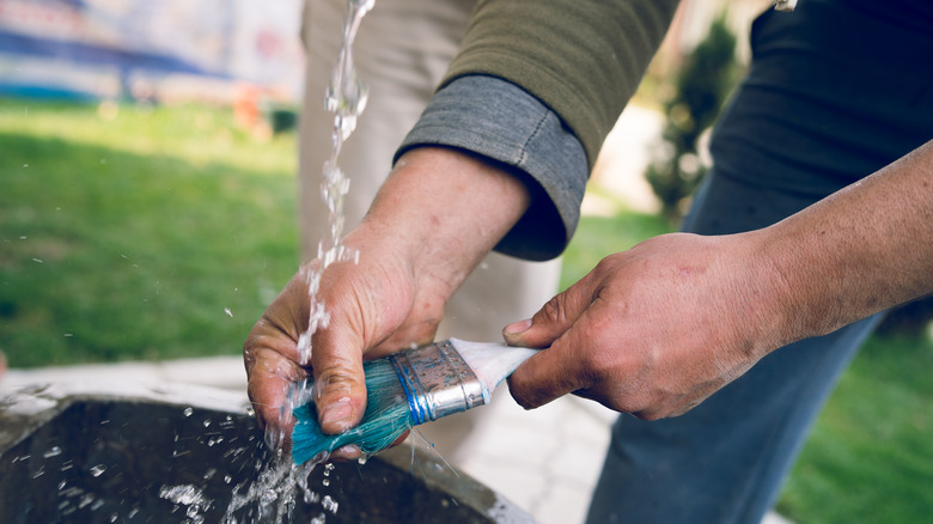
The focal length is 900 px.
Input: how far away is the paint brush at pixel [412, 394] from the camera in this shot
[centimetres] Leave out the unit.
Output: 45.7
Input: How far away from the viewer does the surface at [793, 89] sit (centimetres)? Leave out the unit.
Output: 62.3
Input: Need depth of the surface at [870, 223] from the camera. [centimetres] Leave out the unit.
Output: 43.5
Input: The paint brush at pixel [412, 394] from the surface at [870, 223], distance (centimetres)? Leave out the unit.
Output: 24.0
Input: Estimate how far from the lens the surface at [524, 205] is. [centimetres] Leave out the unit.
Output: 57.4
Input: What depth does the camera see the surface at [897, 195] at (centimetres)? Leave out the unit.
Output: 43.3
Input: How far is the surface at [897, 195] away from the surface at [793, 89] (centimetres)? Leave out the unit.
Output: 21.1
